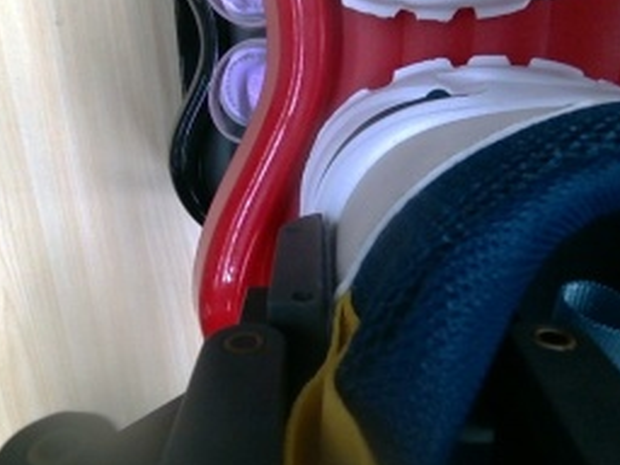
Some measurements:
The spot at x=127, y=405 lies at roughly 0.511 m from the camera.
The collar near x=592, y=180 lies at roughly 0.071 m from the camera.
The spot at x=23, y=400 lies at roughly 0.483 m from the camera.
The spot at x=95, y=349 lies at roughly 0.484 m from the camera.
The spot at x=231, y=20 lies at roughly 0.300 m from the camera.
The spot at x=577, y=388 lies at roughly 0.063 m from the camera.
